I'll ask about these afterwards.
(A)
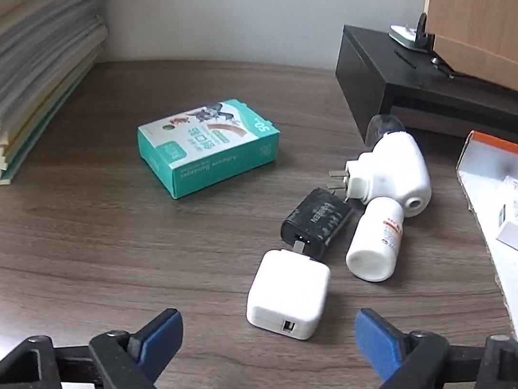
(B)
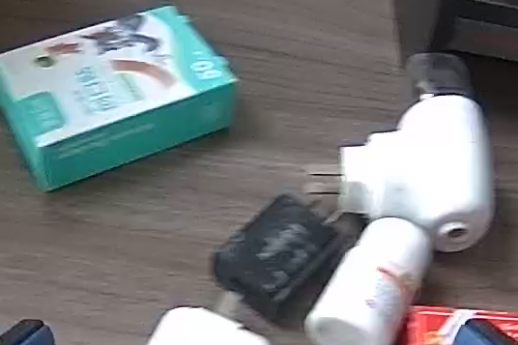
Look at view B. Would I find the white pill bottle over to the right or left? right
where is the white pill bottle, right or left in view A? right
